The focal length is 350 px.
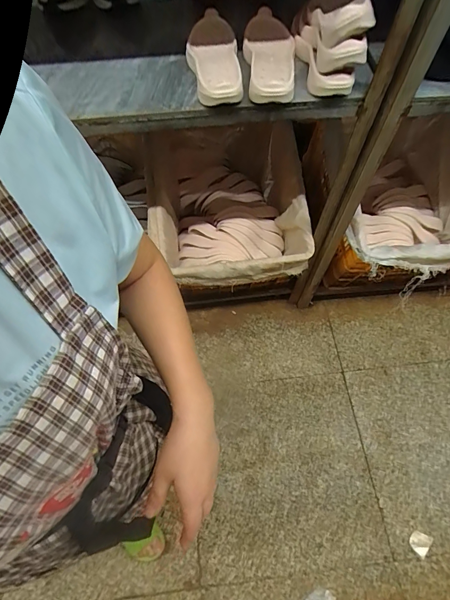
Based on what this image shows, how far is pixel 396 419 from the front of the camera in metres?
1.308

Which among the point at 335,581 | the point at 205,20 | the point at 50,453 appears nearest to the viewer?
the point at 50,453

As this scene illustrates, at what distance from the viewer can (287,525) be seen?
3.785 ft

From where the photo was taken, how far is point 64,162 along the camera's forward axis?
0.219 meters

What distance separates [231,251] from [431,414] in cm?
97.3

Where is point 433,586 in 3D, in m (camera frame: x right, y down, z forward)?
(0.646, 0.887, 1.080)

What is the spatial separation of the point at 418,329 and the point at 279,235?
0.730m

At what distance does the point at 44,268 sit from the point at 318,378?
1.313 metres

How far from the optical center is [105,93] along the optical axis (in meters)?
0.694

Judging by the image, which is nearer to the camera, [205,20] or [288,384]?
[205,20]

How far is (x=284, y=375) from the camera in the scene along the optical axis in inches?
54.94

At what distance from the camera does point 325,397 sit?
1.354m

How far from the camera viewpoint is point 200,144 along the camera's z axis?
55.66 inches

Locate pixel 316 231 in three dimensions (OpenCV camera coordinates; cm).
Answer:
(29.9, -22.6, 113.2)

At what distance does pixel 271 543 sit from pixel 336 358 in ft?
2.281

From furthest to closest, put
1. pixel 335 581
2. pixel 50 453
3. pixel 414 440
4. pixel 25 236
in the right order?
pixel 414 440, pixel 335 581, pixel 50 453, pixel 25 236

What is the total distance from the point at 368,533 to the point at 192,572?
58.5 cm

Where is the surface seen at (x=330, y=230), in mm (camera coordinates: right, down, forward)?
(329, -217, 1080)

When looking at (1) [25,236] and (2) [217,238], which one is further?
(2) [217,238]

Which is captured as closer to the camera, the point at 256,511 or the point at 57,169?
the point at 57,169

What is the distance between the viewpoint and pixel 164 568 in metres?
1.097

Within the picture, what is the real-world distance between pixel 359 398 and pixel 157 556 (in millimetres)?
887

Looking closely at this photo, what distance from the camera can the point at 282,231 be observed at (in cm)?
131.9
